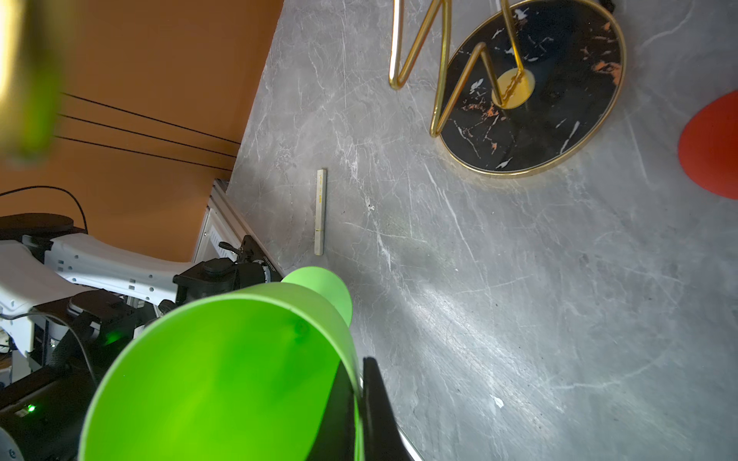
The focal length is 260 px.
Q: Could you estimate how far the pale stick located at 320,212 is from the camera?
A: 16.5 inches
Q: Tell me the distance from the viewpoint to the spot at pixel 487,380.
A: 10.7 inches
Q: is the camera less than 6 inches away from the spot at pixel 589,301
(Y/N)
A: N
Q: Along the viewing direction, how far away is the spot at pixel 615,392?
A: 8.4 inches
Q: How far is the spot at pixel 564,231 from where the picture was taken?
A: 9.3 inches
